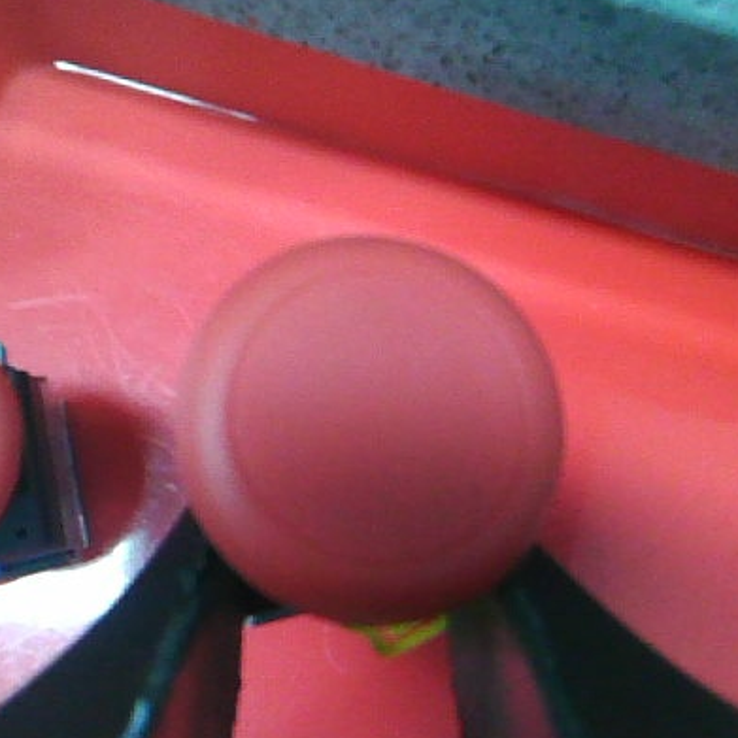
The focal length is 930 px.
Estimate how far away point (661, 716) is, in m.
0.07
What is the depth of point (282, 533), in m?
0.08
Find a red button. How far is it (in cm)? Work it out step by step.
Location: (370, 414)
Endpoints: (183, 377), (552, 482)
Apparent span = √((552 − 183)² + (482 − 377)²) = 384 px
Actual span ≈ 3.5 cm
Distance from the camera = focal length × actual span / apparent span = 930 × 3.5 / 384 = 8.5 cm
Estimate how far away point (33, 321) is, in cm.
20.5
